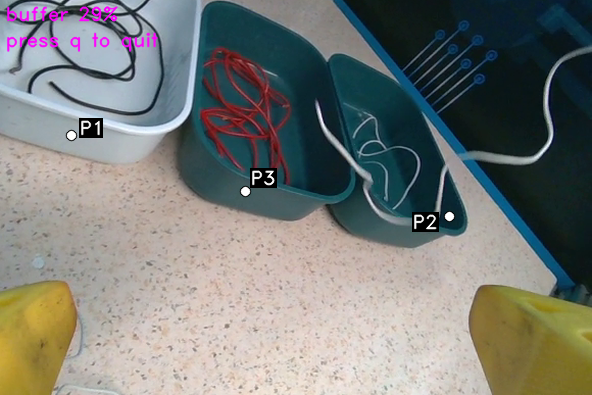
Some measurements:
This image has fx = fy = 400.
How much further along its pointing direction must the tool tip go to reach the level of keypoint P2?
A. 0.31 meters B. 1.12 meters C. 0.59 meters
A
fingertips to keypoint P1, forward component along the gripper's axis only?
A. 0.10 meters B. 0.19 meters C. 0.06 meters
B
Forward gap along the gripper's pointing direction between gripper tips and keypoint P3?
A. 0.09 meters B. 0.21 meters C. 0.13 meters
B
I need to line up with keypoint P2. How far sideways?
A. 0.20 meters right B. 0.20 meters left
A
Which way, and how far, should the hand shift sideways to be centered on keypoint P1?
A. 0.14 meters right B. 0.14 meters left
B
